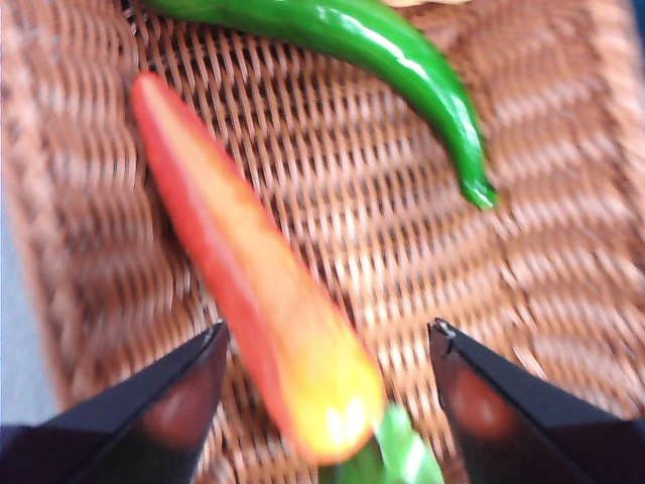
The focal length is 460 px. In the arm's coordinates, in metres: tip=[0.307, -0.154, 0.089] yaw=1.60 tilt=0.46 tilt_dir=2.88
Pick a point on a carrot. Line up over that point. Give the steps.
Carrot: pixel (253, 283)
Spot straight below the gripper: (323, 341)
Gap right in the picture: about -0.021 m
Gap up in the picture: about 0.019 m
Picture right, in the arm's axes = (cos(yaw), sin(yaw)) = (cos(1.60), sin(1.60)) = (-0.029, 1.000)
Picture up, in the arm's axes = (-sin(yaw), cos(yaw)) = (-1.000, -0.029)
Move = gap right * picture right + gap up * picture up = -0.021 * (-0.029, 1.000) + 0.019 * (-1.000, -0.029) = (-0.018, -0.022) m
Target = tip + move = (0.307, -0.154) + (-0.018, -0.022) = (0.289, -0.176) m
Distance to move = sqrt((-0.018)^2 + (-0.022)^2) = 0.028 m
Lined up before the move (within 0.02 m)? 0.028 >= 0.02, so no
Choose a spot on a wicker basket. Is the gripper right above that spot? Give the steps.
Wicker basket: pixel (564, 202)
Spot straight below the gripper: (323, 341)
Gap right in the picture: about 0.094 m
Gap up in the picture: about 0.049 m
Picture right, in the arm's axes = (cos(yaw), sin(yaw)) = (cos(1.60), sin(1.60)) = (-0.029, 1.000)
Picture up, in the arm's axes = (-sin(yaw), cos(yaw)) = (-1.000, -0.029)
Move = gap right * picture right + gap up * picture up = 0.094 * (-0.029, 1.000) + 0.049 * (-1.000, -0.029) = (-0.052, 0.093) m
Target = tip + move = (0.307, -0.154) + (-0.052, 0.093) = (0.255, -0.061) m
Distance to move = sqrt((-0.052)^2 + 0.093^2) = 0.107 m
Lined up (within 0.02 m)? 0.107 >= 0.02, so no
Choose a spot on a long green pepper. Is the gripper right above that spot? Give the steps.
Long green pepper: pixel (383, 51)
Spot straight below the gripper: (323, 341)
Gap right in the picture: about 0.027 m
Gap up in the picture: about 0.107 m
Picture right, in the arm's axes = (cos(yaw), sin(yaw)) = (cos(1.60), sin(1.60)) = (-0.029, 1.000)
Picture up, in the arm's axes = (-sin(yaw), cos(yaw)) = (-1.000, -0.029)
Move = gap right * picture right + gap up * picture up = 0.027 * (-0.029, 1.000) + 0.107 * (-1.000, -0.029) = (-0.108, 0.024) m
Target = tip + move = (0.307, -0.154) + (-0.108, 0.024) = (0.199, -0.130) m
Distance to move = sqrt((-0.108)^2 + 0.024^2) = 0.111 m
Lined up (within 0.02 m)? 0.111 >= 0.02, so no
